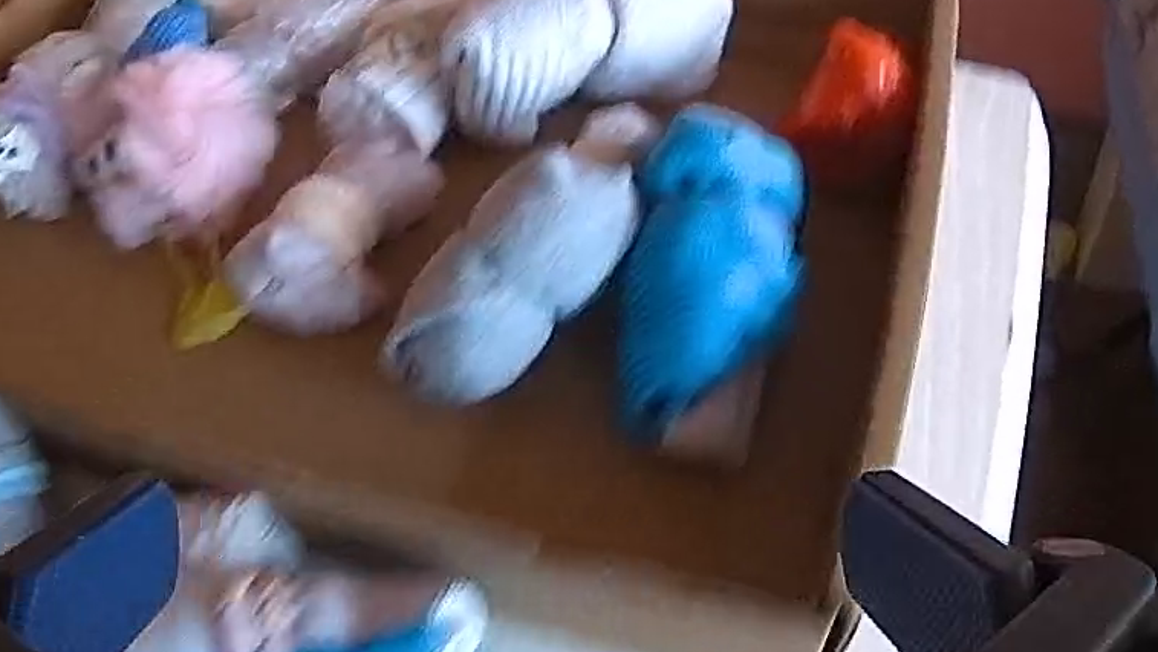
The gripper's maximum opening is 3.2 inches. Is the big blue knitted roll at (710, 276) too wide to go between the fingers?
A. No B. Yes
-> A
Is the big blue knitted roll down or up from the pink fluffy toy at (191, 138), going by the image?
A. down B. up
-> A
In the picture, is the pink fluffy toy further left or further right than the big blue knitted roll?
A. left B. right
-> A
